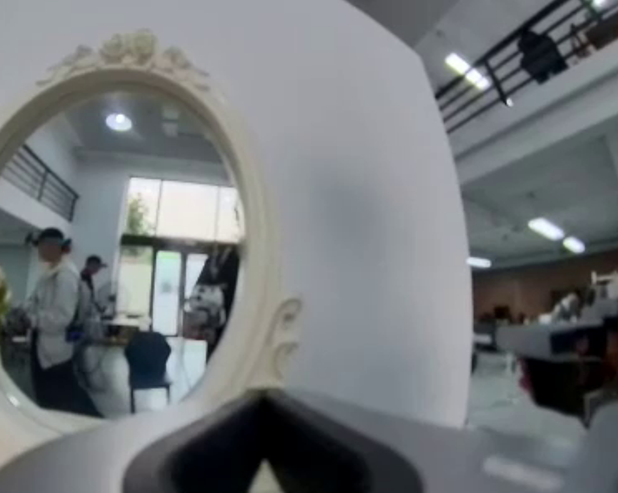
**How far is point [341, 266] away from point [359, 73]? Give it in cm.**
About 51.6 centimeters

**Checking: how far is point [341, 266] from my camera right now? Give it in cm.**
About 44.7 centimeters

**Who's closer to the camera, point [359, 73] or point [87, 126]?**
Point [87, 126]

